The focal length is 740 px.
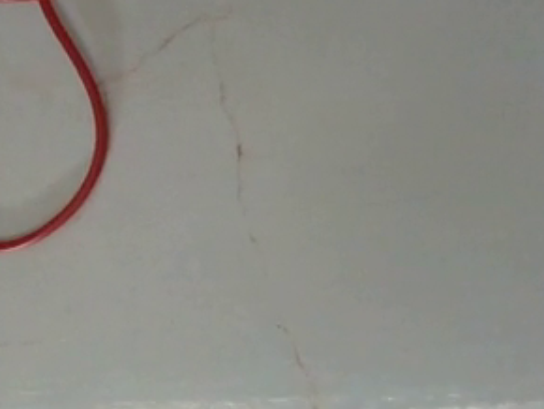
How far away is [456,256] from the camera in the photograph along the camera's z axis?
0.183 metres

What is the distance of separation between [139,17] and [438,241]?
0.094 meters

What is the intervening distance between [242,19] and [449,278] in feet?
0.266

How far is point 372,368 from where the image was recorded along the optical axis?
0.192m

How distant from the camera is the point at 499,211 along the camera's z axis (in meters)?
0.179

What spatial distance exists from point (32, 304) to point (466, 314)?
0.398ft

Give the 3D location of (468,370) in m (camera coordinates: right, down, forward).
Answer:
(0.048, 0.041, 0.186)

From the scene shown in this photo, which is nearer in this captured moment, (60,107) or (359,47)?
(359,47)

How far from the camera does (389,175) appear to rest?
18.3 centimetres

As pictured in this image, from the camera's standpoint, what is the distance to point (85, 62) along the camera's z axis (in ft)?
0.643

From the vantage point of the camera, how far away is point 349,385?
19.4 centimetres

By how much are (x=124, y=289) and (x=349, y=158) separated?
0.239ft

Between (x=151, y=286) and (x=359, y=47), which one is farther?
(x=151, y=286)

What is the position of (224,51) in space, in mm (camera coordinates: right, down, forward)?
(-12, -39, 188)

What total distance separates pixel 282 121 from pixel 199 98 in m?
0.022

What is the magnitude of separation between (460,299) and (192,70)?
8.8cm

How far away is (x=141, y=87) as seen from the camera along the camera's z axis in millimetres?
195

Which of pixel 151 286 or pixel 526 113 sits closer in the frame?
pixel 526 113

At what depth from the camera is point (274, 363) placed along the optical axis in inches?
7.79

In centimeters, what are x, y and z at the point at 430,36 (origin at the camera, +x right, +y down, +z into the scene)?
(3.6, -3.9, 17.6)

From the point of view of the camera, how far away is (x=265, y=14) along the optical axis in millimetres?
184
